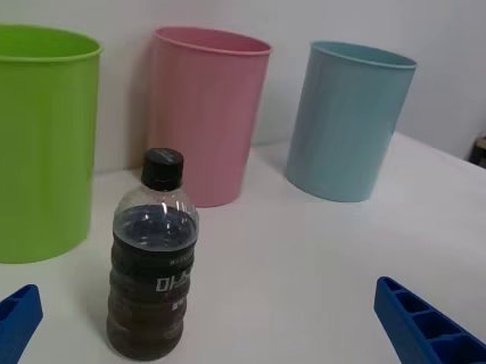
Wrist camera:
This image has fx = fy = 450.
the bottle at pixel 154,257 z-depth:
33.5 cm.
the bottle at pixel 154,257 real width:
6.5 cm.
